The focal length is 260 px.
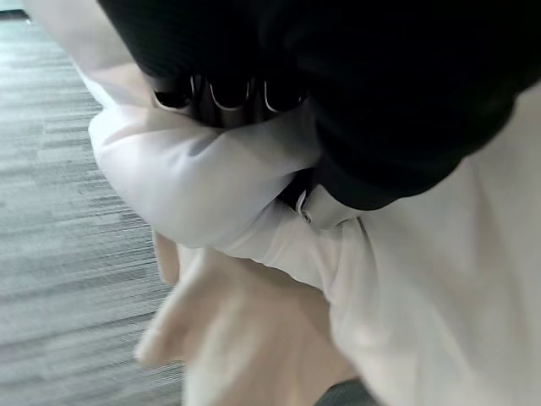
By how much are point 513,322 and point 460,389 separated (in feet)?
0.127

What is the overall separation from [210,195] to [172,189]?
0.014 m

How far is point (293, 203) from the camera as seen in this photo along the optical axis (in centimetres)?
12.1

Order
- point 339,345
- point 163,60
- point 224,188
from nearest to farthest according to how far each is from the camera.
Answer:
1. point 163,60
2. point 224,188
3. point 339,345

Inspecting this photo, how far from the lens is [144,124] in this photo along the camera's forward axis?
9.8 centimetres

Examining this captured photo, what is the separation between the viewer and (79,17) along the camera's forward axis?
0.274 ft

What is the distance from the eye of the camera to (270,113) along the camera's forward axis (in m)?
0.088

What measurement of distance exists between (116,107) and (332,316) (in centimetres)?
13.7

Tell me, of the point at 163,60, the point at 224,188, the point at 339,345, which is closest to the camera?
the point at 163,60

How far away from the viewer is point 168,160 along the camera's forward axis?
94 mm

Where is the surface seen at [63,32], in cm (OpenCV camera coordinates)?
(-7.1, -6.2, 8.7)

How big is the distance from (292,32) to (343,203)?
0.052 m

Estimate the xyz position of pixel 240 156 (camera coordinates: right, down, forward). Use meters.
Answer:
(-0.012, -0.021, 0.090)

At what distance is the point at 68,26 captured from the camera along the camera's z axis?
86 millimetres

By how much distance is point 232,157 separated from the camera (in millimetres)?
90

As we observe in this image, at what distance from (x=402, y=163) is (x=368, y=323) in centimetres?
9.7

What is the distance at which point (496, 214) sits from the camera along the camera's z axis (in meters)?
0.114

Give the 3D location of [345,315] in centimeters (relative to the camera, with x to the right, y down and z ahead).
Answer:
(3.5, 4.9, 13.4)

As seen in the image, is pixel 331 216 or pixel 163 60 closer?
pixel 163 60

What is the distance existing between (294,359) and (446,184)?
0.425 ft

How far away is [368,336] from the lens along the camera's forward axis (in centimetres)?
13.3

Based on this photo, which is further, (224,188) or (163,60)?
(224,188)

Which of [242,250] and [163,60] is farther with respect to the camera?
[242,250]
